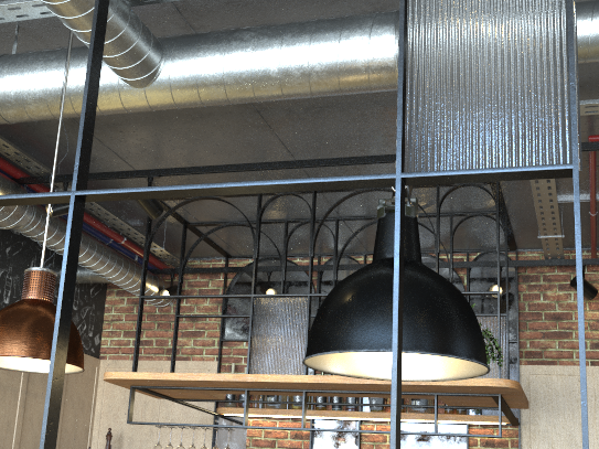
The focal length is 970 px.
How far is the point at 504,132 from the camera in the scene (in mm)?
1923

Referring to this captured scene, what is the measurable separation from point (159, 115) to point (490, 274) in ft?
9.79

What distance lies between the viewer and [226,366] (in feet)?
23.5

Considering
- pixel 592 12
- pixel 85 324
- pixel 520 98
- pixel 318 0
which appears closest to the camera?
pixel 520 98

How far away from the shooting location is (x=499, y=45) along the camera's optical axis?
1.98 metres

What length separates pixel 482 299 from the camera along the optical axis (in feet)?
22.3

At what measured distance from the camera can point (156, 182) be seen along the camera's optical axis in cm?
583

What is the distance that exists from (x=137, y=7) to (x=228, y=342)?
3837 mm

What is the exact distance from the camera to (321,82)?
3442 mm

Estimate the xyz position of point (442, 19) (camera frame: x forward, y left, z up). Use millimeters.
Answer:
(2032, -293, 424)

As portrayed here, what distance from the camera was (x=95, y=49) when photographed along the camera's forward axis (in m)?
2.25

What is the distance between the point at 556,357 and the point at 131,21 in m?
4.27

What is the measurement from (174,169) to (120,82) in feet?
5.10

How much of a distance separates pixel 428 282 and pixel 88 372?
5.08 meters

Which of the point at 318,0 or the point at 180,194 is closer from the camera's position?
the point at 180,194

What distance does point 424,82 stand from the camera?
2.00m

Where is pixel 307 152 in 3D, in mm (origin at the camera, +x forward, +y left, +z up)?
(5244, -38, 386)

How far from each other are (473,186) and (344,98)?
4.58ft

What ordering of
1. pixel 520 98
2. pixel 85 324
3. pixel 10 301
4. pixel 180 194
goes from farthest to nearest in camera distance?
pixel 85 324 → pixel 10 301 → pixel 180 194 → pixel 520 98

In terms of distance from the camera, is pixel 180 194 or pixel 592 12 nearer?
pixel 180 194

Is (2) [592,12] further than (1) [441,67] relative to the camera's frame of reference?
Yes

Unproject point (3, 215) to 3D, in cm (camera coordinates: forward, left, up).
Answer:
(525, 163, 5)

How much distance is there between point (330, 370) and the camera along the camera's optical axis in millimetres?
2989
